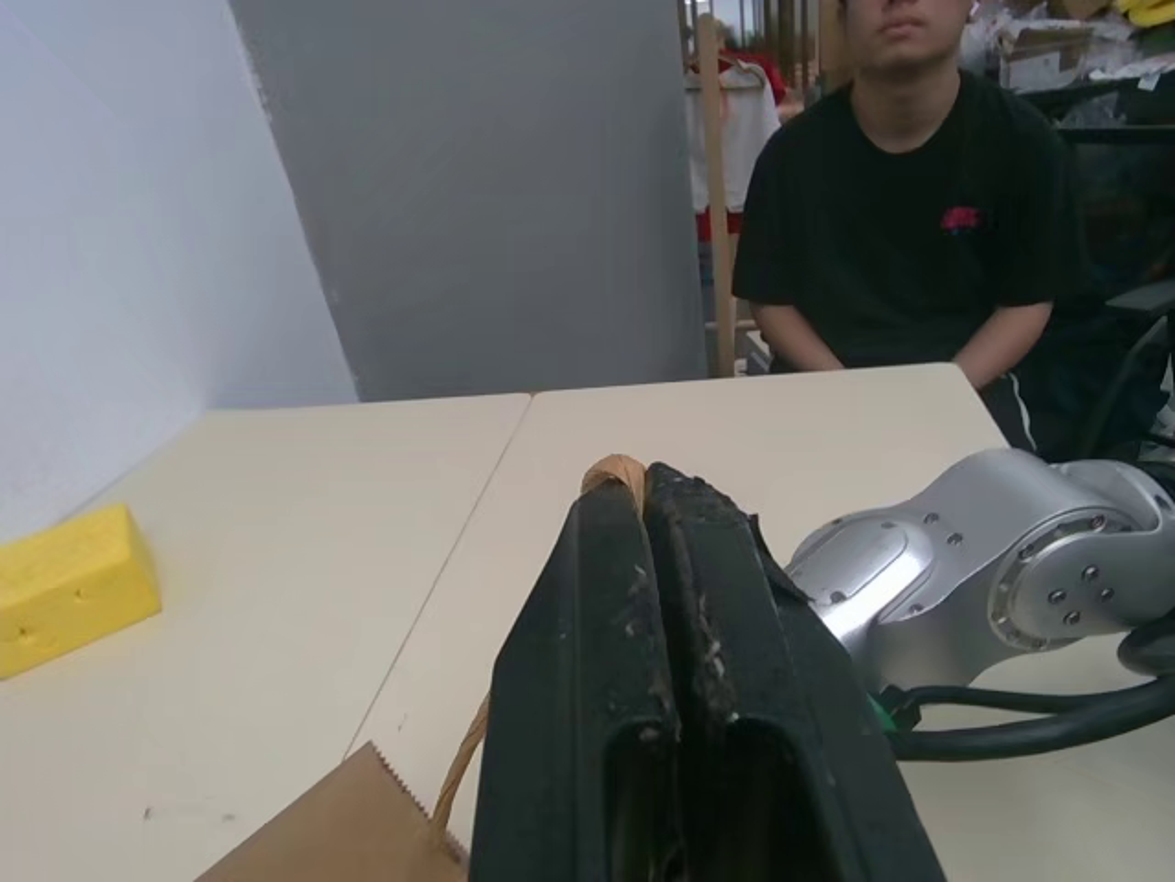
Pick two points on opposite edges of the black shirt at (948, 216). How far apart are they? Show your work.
True span ≈ 41.8 cm
Opposite edges: (738, 246), (1072, 199)
Apparent span = √((1072 - 738)² + (246 - 199)²) = 337 px
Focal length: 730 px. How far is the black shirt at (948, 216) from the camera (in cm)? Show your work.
Distance = focal length · true span / apparent span = 730 · 41.8 / 337 = 90.5 cm
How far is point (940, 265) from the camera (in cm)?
95.0
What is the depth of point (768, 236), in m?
0.989
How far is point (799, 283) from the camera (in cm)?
99.6
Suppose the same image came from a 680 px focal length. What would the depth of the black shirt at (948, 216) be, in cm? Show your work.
Distance = focal length · true span / apparent span = 680 · 41.8 / 337 = 84.3 cm
